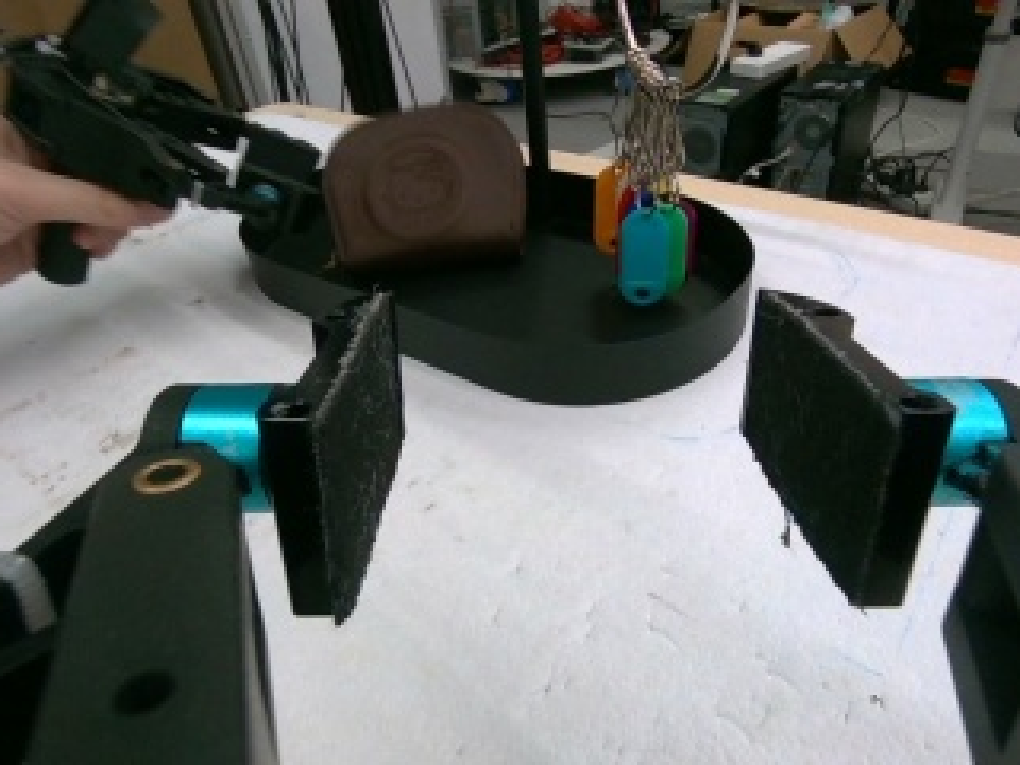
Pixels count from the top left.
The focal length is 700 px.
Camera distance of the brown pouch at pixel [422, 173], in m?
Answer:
Estimated at 0.353m.
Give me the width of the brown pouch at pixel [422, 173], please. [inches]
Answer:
The brown pouch at pixel [422, 173]: about 4.0in.
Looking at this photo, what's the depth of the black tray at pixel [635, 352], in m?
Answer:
The depth is 0.268m.
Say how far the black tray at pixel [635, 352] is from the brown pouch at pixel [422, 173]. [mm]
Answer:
About 158mm, straight-line.
